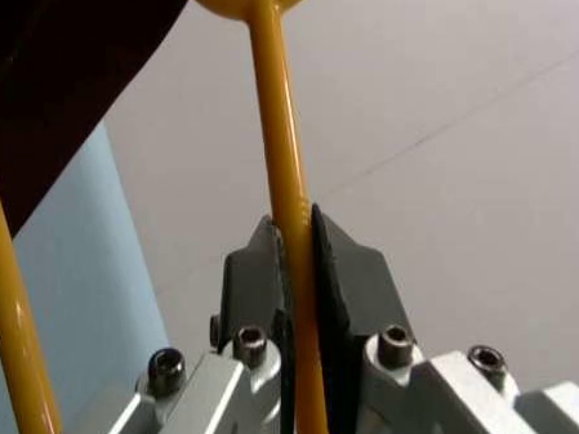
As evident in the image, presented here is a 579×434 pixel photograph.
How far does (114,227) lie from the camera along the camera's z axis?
0.56m

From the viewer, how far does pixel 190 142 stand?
26.84 inches

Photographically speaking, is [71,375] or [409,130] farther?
[409,130]

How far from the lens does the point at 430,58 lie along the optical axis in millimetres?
713

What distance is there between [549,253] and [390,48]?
0.34m

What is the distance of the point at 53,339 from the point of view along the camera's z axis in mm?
470

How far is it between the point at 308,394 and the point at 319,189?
1.809ft

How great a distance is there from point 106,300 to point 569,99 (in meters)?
0.70

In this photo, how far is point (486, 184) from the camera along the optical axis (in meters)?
0.67

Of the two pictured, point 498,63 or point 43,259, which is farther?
point 498,63

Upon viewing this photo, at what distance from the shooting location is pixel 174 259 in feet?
2.09

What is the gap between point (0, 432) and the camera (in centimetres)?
42.7

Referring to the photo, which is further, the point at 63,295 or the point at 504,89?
the point at 504,89

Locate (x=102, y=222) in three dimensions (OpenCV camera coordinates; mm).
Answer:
(-257, 5, 556)

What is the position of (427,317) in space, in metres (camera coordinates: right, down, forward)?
(0.192, 0.106, 0.600)

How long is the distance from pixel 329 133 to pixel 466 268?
25.8 cm

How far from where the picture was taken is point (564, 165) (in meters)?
0.65

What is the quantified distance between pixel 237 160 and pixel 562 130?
48.8 centimetres

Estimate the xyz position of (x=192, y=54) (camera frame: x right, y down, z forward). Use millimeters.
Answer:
(-172, -214, 740)

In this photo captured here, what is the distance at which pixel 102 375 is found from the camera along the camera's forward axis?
0.47 metres

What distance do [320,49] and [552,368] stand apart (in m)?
0.51
